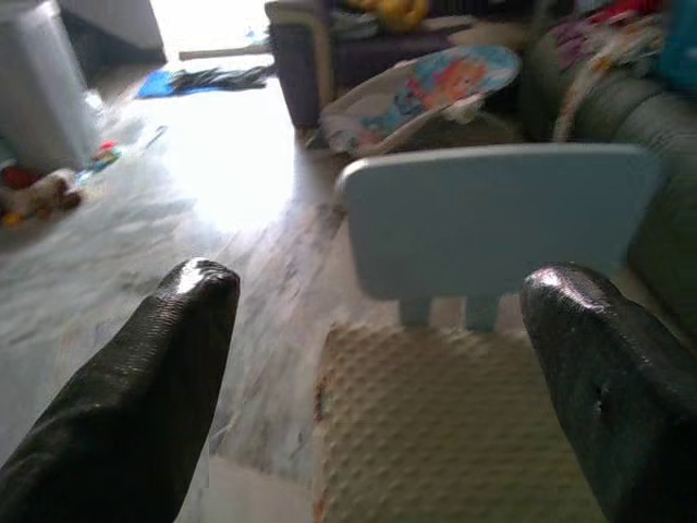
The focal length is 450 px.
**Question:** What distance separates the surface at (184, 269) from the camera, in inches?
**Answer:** 3.6 inches

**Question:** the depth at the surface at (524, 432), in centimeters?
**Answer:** 48.5 centimeters

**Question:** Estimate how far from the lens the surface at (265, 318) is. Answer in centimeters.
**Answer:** 114.6 centimeters

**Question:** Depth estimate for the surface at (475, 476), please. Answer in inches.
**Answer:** 17.9 inches

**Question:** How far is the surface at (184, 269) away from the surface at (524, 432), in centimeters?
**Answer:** 48.6 centimeters

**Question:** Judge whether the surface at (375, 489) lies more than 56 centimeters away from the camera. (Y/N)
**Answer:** N

